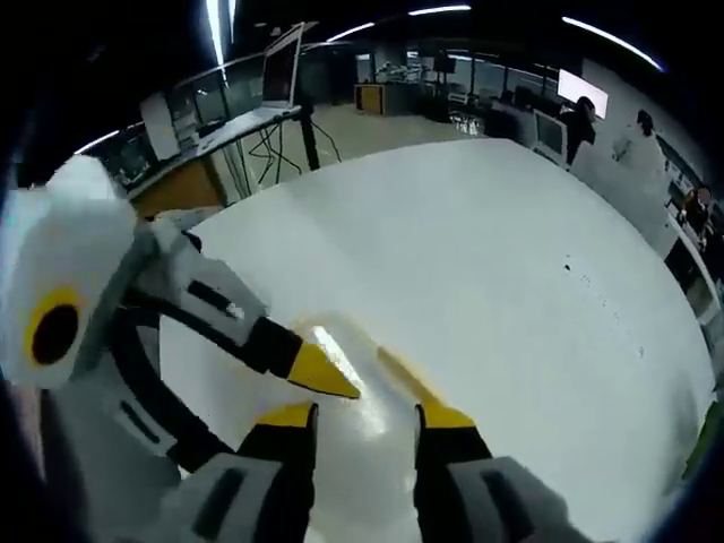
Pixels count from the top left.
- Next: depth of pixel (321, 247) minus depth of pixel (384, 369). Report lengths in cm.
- 10.9 cm
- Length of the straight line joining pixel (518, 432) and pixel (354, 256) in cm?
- 28.0 cm
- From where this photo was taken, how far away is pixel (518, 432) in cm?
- 15.7 cm
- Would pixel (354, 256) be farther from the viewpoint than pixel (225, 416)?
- Yep
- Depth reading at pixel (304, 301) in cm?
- 26.9 cm
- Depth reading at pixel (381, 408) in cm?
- 19.1 cm
